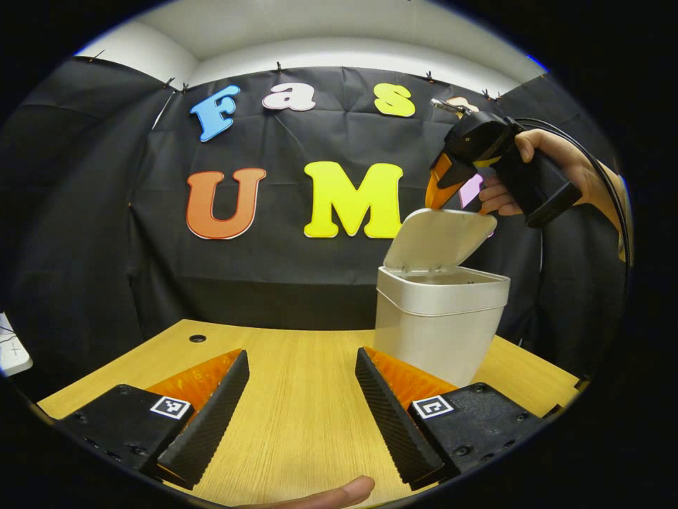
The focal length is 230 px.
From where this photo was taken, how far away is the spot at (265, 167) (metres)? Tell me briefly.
0.717m from the camera.
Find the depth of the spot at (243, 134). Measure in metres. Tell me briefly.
About 0.703m.
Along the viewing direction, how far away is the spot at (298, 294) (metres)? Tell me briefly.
Maybe 0.719m.
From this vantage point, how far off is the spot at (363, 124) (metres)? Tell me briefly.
0.772m, roughly.
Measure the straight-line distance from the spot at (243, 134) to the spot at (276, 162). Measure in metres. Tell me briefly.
0.211m or so.
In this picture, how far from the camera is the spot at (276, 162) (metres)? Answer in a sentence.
Its depth is about 0.725m.
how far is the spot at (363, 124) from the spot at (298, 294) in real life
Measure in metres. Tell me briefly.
Best guess: 0.780m.
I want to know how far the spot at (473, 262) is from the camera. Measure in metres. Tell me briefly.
Looks like 0.748m.
